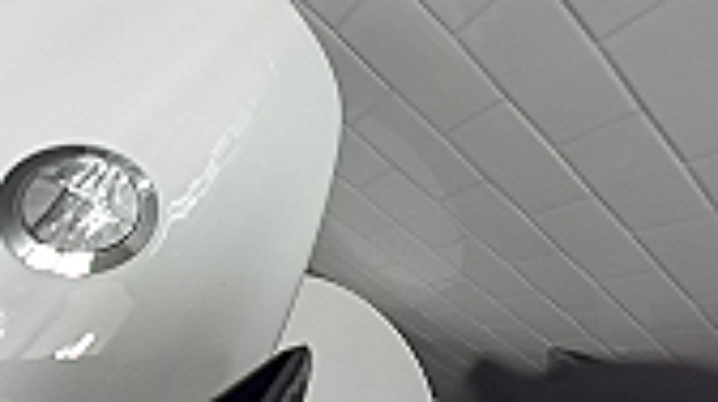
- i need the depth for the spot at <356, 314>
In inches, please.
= 27.5
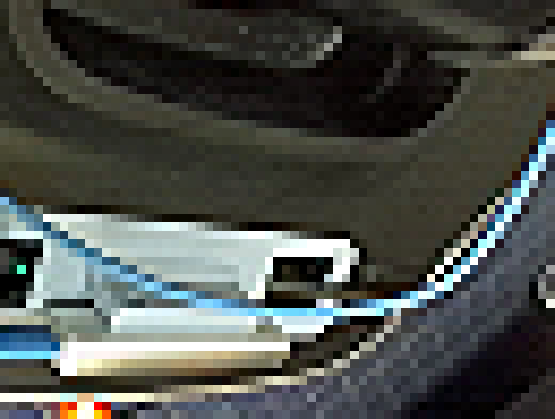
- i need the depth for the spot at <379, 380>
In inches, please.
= 44.1
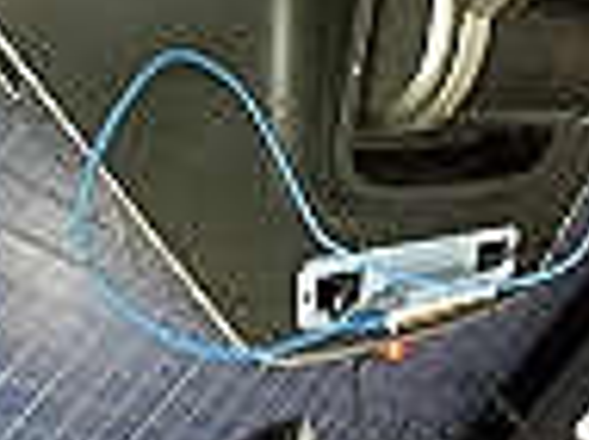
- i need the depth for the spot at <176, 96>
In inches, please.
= 11.8
